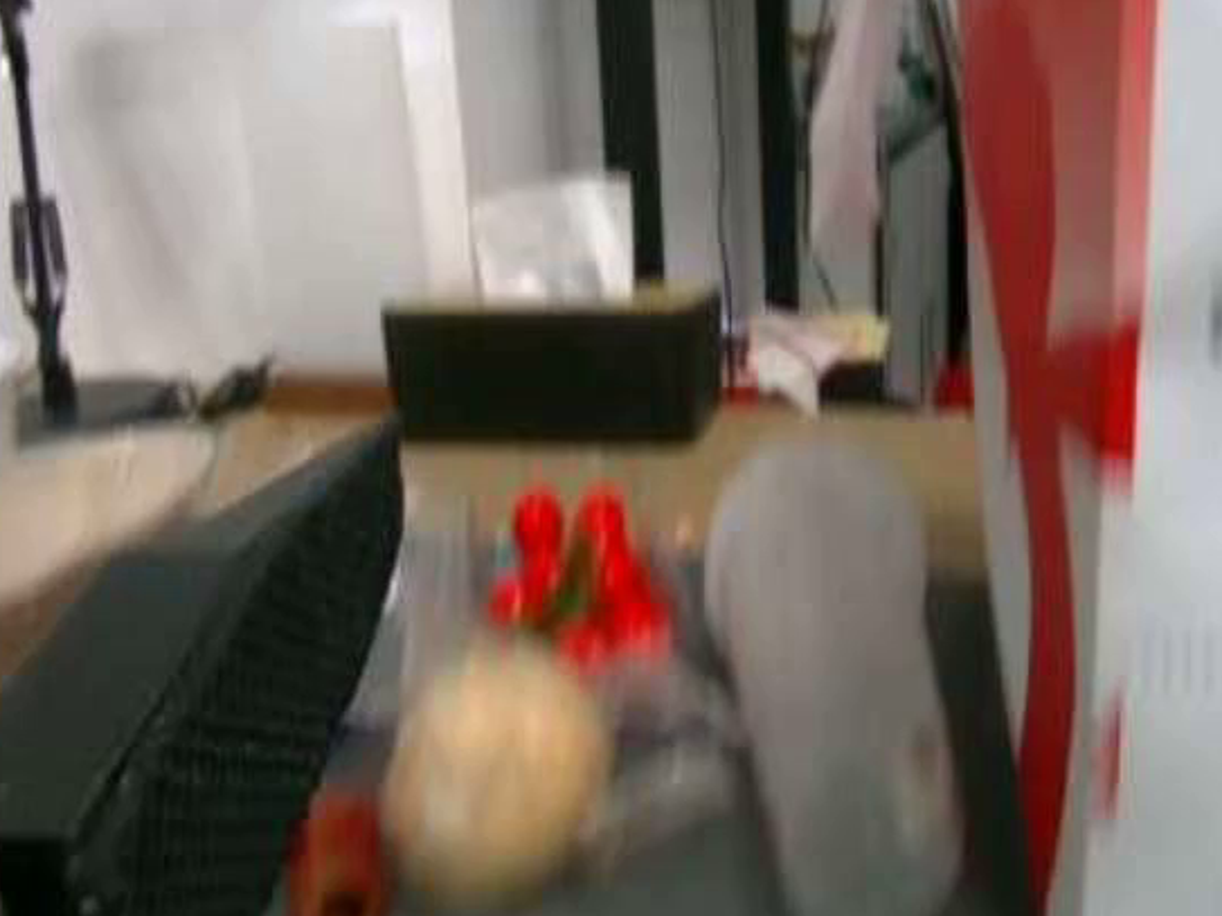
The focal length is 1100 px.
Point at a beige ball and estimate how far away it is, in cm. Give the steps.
Pixel: (500, 761)
Edges: (402, 730), (582, 824)
Apparent span = sqrt((582 - 402)^2 + (824 - 730)^2) = 203 px
True span ≈ 6.5 cm
Distance = focal length * true span / apparent span = 1100 * 6.5 / 203 = 35.2 cm
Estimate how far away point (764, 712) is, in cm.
36.7
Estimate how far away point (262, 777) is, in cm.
8.7
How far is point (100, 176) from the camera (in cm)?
96.2
